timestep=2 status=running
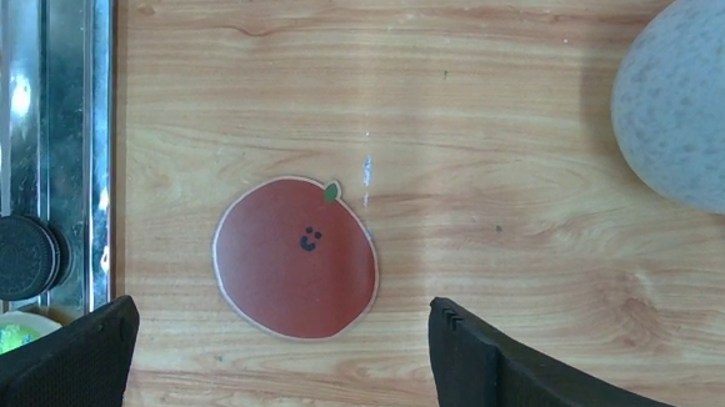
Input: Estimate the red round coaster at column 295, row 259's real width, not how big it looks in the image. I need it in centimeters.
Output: 8.1 cm.
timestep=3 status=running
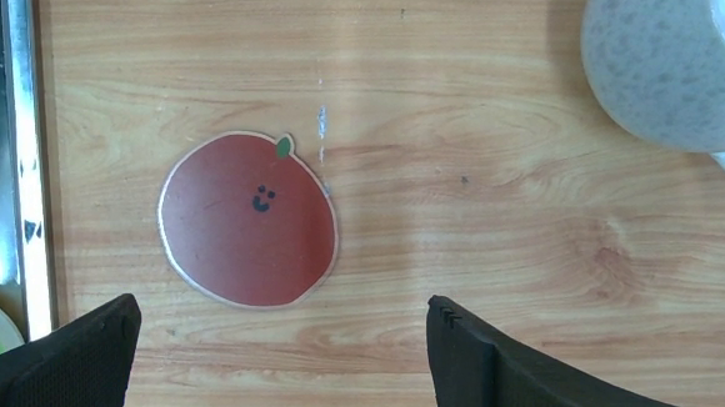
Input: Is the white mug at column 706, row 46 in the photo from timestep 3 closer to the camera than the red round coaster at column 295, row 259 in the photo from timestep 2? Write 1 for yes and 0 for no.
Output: 1
